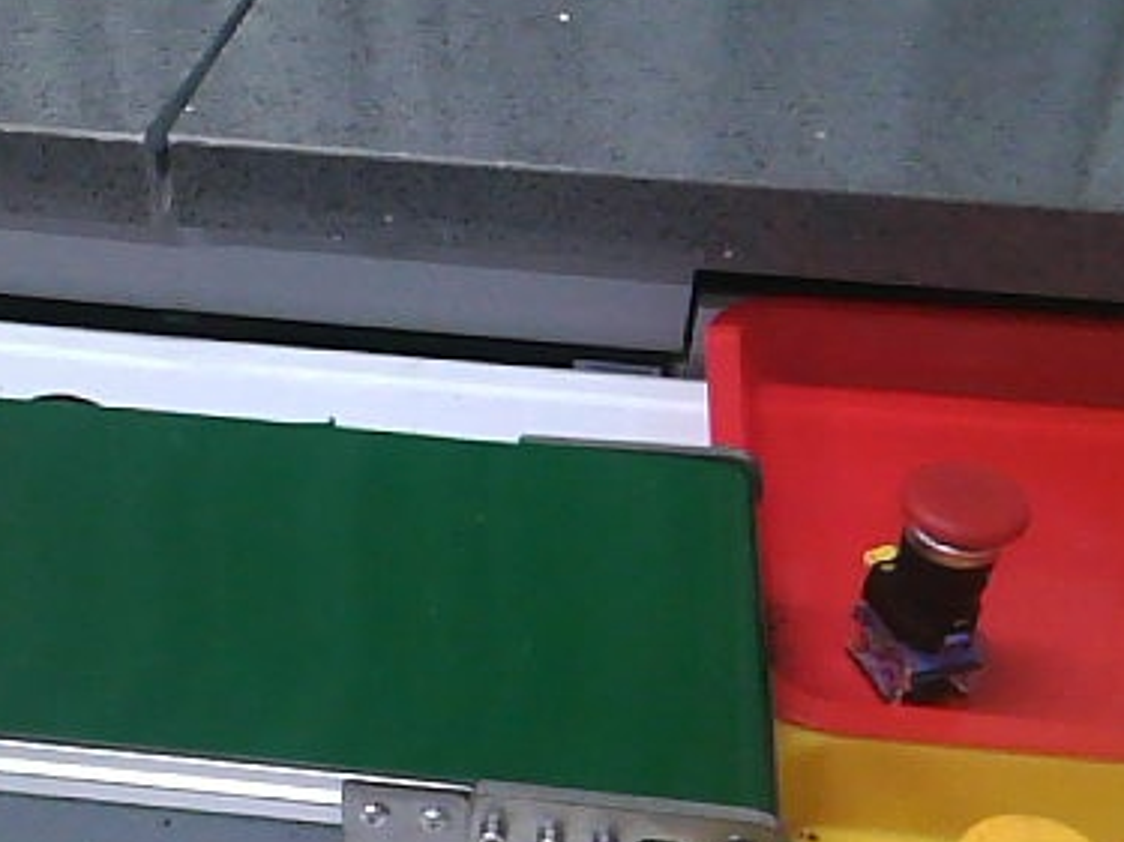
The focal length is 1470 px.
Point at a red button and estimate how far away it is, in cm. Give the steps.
Location: (963, 504)
Edge pixels: (903, 507), (1029, 507)
Apparent size = 1029 - 903 = 126 px
True size ≈ 3.6 cm
Distance from the camera = focal length × true size / apparent size = 1470 × 3.6 / 126 = 42.0 cm
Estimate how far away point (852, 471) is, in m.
0.586
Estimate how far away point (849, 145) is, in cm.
59.8
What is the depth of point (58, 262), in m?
0.647
